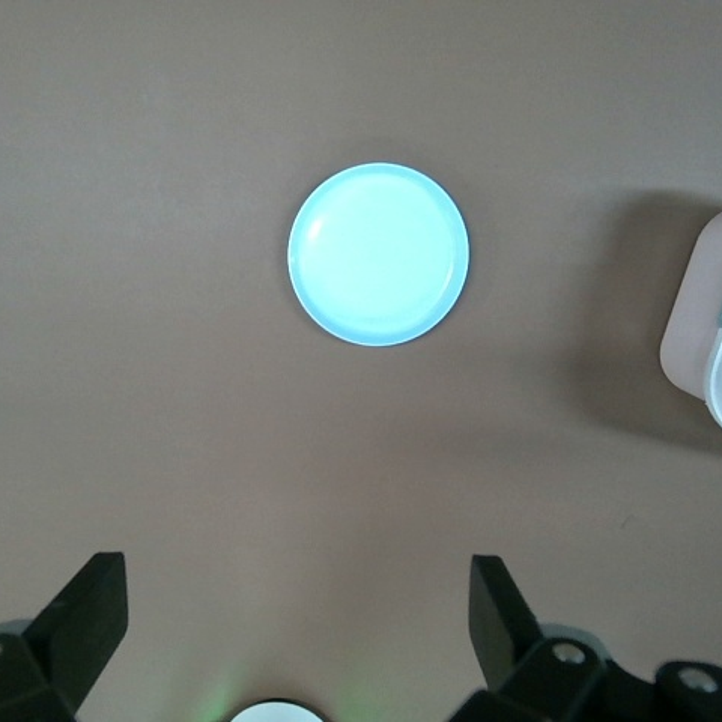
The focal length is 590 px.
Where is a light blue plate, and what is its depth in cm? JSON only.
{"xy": [378, 236], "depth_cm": 60.7}
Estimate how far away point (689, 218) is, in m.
0.599
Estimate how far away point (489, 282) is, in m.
0.618
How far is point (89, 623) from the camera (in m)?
0.130
